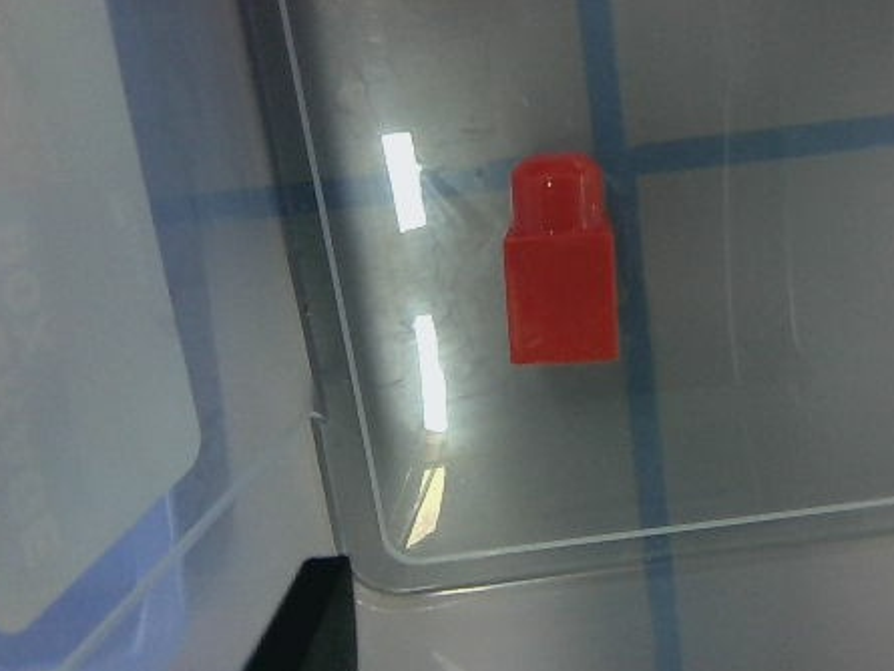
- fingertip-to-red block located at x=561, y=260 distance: 0.112 meters
